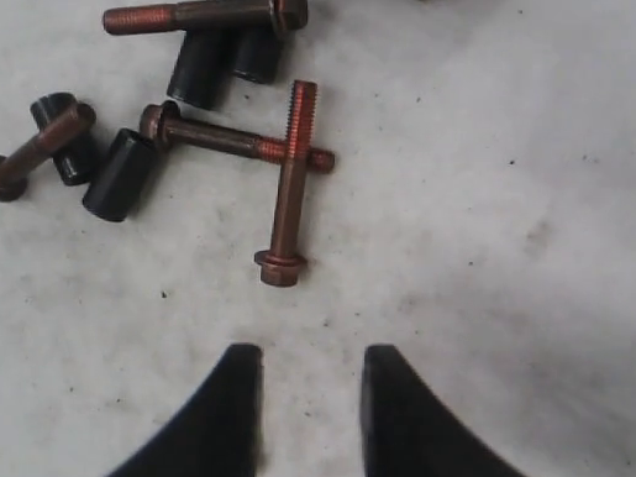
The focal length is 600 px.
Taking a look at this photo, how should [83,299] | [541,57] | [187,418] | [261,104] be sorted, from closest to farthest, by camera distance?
[187,418] → [541,57] → [261,104] → [83,299]

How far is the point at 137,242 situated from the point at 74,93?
6.8cm

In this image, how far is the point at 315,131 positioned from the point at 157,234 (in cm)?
7.8

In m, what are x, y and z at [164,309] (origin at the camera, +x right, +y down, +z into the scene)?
(-0.063, 0.029, 0.249)

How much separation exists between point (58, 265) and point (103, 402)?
0.200 ft

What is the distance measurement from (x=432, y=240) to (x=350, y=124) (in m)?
0.05

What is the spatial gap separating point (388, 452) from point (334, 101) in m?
0.16

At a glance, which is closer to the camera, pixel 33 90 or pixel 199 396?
pixel 199 396

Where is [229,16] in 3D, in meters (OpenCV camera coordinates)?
(-0.031, -0.076, 0.207)

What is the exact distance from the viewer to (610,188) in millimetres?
206

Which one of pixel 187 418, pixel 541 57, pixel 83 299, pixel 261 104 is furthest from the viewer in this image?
pixel 83 299

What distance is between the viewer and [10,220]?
263 mm

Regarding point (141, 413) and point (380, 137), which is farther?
point (141, 413)

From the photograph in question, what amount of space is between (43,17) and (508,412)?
0.24 metres

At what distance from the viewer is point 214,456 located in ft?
0.26

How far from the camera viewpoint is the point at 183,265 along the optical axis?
245 mm

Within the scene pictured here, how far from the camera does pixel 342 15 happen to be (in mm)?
222

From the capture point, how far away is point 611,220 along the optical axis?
0.21m

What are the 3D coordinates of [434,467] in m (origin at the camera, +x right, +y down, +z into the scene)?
(0.014, 0.028, 0.077)

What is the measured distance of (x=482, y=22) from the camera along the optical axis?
211 millimetres

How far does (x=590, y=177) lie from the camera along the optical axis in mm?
208

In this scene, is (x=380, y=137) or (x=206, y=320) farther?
(x=206, y=320)

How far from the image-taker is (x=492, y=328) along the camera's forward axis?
0.719 feet
